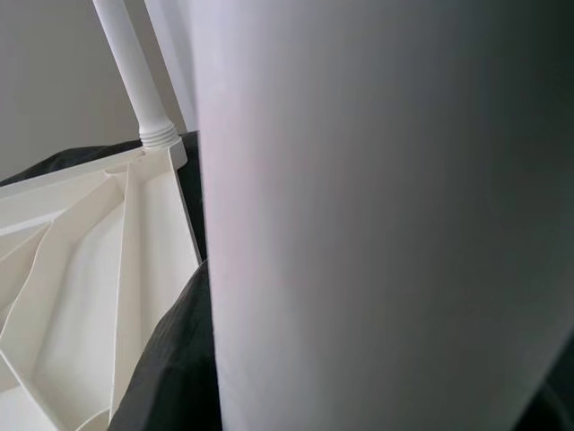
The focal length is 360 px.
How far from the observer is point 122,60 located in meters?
0.487

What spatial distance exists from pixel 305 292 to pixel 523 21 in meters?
0.044

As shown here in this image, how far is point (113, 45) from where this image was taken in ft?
1.577

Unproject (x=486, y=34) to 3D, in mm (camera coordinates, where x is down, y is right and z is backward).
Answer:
(-21, 24, -43)

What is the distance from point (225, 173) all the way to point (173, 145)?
1.415 ft

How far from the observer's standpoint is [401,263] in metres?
0.052

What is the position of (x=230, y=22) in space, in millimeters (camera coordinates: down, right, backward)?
(-23, -7, -43)

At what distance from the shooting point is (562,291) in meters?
0.054

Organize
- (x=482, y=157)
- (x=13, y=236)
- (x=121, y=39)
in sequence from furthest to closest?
(x=121, y=39), (x=13, y=236), (x=482, y=157)

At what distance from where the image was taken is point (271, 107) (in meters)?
0.047

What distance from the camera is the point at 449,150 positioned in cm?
4.7

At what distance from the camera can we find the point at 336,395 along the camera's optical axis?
5.9 cm

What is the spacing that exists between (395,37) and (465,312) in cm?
4.0

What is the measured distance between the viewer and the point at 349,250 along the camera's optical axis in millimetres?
53

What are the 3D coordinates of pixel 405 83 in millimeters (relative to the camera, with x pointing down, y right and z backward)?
(-16, 15, -45)

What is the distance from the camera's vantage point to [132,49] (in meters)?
0.489

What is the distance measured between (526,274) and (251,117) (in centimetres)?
4.6

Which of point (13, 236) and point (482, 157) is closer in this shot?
point (482, 157)

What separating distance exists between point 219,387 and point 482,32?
6.9 cm

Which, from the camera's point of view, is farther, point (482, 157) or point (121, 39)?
point (121, 39)

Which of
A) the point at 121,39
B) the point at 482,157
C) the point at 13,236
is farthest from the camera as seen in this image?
the point at 121,39
